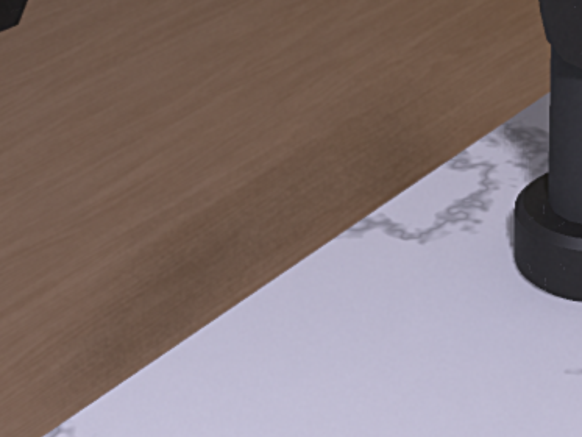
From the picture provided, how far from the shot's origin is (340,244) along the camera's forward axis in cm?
80.6

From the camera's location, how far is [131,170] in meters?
2.798

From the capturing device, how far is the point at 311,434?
2.238 feet

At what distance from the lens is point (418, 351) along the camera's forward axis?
0.725 m

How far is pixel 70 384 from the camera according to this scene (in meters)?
2.298

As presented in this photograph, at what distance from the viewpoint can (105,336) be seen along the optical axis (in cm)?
239.1
